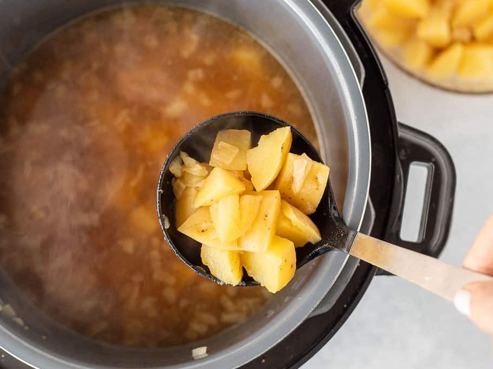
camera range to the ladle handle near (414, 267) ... 369 millimetres.
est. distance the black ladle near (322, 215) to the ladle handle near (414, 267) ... 65 millimetres.
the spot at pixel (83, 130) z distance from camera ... 511 millimetres.
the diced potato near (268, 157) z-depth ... 410 millimetres.
